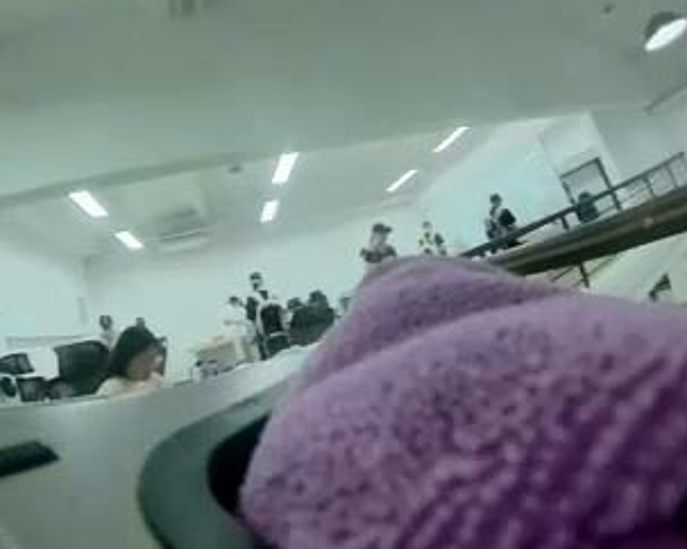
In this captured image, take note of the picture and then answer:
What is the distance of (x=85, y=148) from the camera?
6.666 feet

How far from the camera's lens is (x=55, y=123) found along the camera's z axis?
6.416 ft

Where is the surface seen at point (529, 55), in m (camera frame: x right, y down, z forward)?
(2.290, -2.543, 3.217)

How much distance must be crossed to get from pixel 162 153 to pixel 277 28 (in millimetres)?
1511

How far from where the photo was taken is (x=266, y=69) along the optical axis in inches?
96.19

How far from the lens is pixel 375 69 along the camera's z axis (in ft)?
8.939

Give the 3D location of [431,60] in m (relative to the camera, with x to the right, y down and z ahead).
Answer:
(0.893, -2.106, 2.882)

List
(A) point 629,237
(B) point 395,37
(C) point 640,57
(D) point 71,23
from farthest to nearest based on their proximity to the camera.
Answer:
(C) point 640,57 → (B) point 395,37 → (D) point 71,23 → (A) point 629,237

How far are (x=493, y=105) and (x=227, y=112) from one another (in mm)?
2716

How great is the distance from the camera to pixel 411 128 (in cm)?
287.4

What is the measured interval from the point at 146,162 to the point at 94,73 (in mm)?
921

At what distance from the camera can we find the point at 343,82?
2649 millimetres

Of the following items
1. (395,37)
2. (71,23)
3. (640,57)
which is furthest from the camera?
(640,57)

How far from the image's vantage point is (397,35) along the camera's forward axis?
109.09 inches

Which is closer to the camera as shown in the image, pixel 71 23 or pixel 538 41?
pixel 71 23

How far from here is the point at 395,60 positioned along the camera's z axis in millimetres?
2778

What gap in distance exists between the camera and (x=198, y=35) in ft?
7.471

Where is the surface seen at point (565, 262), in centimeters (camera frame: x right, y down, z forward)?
(56.5, -0.8, 78.8)

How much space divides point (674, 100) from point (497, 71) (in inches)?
181.19

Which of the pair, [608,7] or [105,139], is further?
[608,7]

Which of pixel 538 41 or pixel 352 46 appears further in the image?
pixel 538 41

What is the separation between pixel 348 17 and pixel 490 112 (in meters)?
1.808

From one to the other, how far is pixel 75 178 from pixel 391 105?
2634 millimetres
